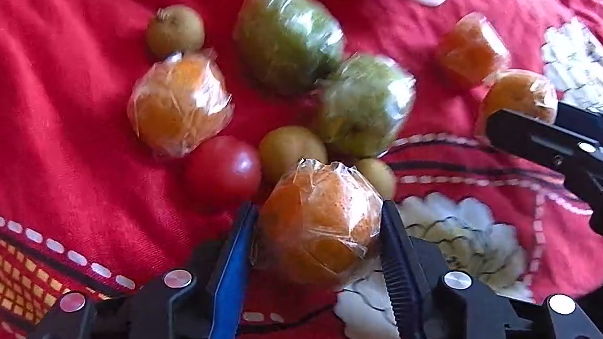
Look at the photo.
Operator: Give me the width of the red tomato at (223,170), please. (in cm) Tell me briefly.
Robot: Edge to edge, the red tomato at (223,170) spans 2.8 cm.
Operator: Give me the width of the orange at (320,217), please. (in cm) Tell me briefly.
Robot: Edge to edge, the orange at (320,217) spans 3.9 cm.
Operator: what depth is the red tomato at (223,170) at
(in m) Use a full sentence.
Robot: The estimated depth of the red tomato at (223,170) from the camera is 0.125 m.
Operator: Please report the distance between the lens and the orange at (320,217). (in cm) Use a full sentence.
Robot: Looking through the camera, the orange at (320,217) is about 9.9 cm away.
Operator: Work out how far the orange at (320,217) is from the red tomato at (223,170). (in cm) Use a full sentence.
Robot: The vector from the orange at (320,217) to the red tomato at (223,170) has a length of 4.4 cm.
